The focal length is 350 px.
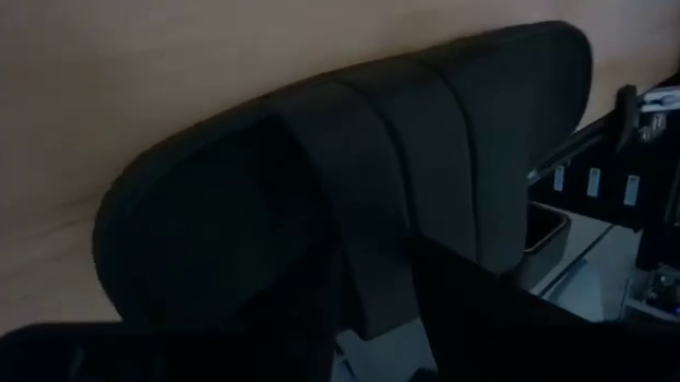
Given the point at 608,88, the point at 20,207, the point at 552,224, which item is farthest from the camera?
the point at 608,88

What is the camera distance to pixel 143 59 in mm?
102

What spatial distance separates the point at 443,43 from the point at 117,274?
6.63 inches

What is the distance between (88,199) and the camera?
0.338ft

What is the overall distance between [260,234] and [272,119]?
3.6 cm

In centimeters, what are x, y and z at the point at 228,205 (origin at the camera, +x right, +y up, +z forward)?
(-3.4, -0.4, 10.8)

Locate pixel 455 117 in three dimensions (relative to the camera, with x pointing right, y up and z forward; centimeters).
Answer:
(3.7, 2.4, 11.3)

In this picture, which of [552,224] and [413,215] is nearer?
[413,215]

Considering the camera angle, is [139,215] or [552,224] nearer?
[139,215]

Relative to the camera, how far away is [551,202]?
1.887 ft

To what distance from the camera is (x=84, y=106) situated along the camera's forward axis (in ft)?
0.318

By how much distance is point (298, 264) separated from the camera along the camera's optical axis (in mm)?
82

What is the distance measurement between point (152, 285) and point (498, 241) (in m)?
0.119

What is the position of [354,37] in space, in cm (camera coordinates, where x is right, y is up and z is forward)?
(0.6, 6.2, 14.3)

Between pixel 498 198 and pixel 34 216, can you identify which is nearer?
pixel 34 216

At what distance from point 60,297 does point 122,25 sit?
81 millimetres

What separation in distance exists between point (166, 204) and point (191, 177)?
1.0 centimetres

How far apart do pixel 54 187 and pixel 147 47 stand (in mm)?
47

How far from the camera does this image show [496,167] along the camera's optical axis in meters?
0.125

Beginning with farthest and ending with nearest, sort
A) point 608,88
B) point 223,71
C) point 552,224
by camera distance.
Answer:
point 608,88
point 552,224
point 223,71

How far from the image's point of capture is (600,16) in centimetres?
27.9

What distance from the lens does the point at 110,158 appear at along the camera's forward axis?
0.104 metres

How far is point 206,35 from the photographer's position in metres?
0.111
